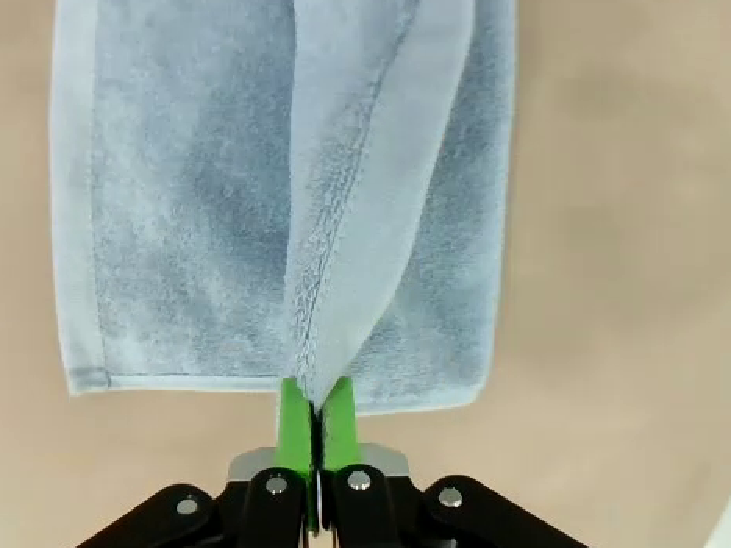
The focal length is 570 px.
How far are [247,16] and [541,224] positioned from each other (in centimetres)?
15.0

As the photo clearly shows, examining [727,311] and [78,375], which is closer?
[78,375]

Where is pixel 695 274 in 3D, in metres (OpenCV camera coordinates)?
(0.179, 0.001, 0.271)

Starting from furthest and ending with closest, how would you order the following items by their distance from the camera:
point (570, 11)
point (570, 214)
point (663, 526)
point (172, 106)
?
point (663, 526), point (570, 214), point (570, 11), point (172, 106)

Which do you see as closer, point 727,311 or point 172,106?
point 172,106

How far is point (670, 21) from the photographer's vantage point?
0.229 m

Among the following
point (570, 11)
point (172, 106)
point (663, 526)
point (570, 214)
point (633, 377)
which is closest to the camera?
point (172, 106)

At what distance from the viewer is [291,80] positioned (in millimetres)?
205

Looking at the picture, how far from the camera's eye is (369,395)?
0.249 metres

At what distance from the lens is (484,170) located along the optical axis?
0.754 ft

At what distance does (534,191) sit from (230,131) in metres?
0.130

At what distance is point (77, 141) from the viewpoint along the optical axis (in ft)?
0.636

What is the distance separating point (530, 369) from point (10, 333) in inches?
9.39

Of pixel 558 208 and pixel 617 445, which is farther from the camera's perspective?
pixel 617 445

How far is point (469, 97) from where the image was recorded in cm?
21.9

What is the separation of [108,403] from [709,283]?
0.312 metres

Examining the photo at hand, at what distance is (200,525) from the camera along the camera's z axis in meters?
0.096

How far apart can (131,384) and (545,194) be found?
198 mm

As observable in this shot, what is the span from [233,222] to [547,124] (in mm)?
138

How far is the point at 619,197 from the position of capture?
24.8cm

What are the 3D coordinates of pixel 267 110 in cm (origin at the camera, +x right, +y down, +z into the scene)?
(-3.6, -6.2, 20.6)

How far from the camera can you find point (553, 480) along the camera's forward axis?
289 mm

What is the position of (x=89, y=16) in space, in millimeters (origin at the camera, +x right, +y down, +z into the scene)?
(-103, -98, 181)
